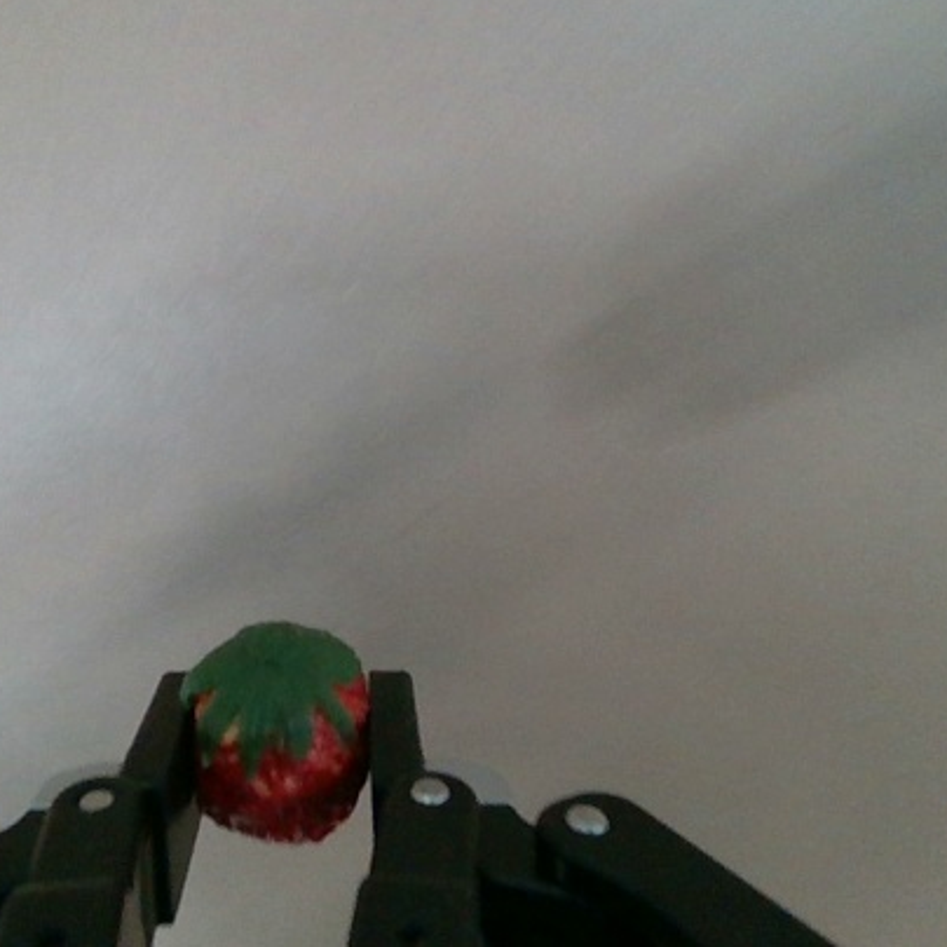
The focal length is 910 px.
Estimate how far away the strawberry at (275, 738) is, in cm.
13.8
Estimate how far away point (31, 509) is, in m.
0.300
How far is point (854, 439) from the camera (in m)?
0.227
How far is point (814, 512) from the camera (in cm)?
23.5
